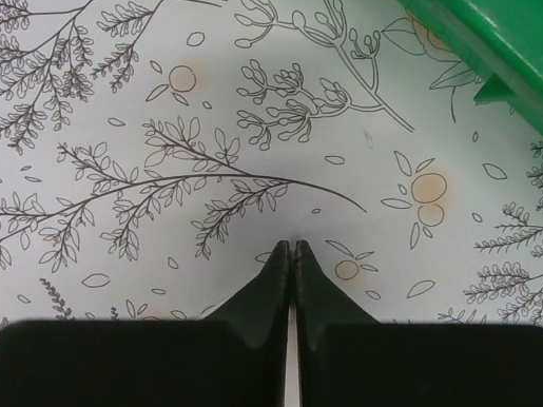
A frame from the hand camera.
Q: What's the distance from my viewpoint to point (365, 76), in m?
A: 0.138 m or so.
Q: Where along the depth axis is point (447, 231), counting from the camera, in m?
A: Roughly 0.149 m.
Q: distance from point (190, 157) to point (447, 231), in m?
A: Approximately 0.097 m.
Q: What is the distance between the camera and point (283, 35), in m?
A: Its depth is about 0.136 m.
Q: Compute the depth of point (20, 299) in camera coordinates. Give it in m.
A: Somewhere near 0.163 m.
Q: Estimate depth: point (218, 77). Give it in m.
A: 0.140 m, roughly.
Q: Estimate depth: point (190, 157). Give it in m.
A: The depth is 0.147 m.
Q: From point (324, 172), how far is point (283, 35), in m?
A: Around 0.048 m, point to point.
